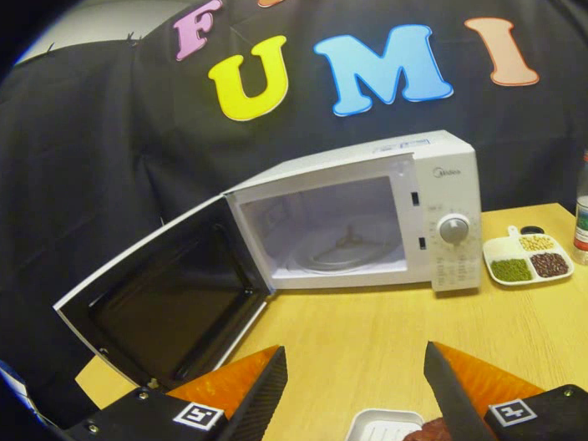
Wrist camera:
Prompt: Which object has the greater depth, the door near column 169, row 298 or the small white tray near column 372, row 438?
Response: the door

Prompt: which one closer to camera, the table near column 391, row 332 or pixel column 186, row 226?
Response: the table near column 391, row 332

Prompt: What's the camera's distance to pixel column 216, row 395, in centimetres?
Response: around 8.5 centimetres

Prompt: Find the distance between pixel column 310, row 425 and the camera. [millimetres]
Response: around 232 millimetres

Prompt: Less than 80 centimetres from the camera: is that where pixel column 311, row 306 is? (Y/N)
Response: Y

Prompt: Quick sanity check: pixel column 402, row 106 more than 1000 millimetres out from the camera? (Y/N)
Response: N

